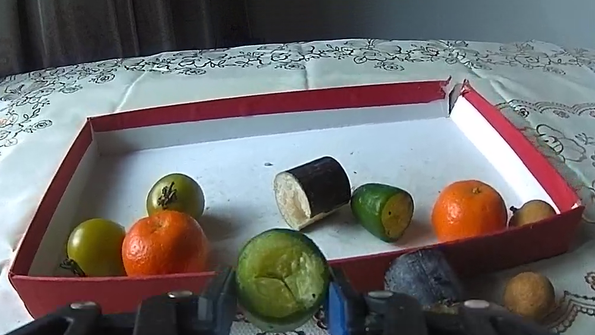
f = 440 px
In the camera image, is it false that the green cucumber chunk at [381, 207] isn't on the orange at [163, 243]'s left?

no

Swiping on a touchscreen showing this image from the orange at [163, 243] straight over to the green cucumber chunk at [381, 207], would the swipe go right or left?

right

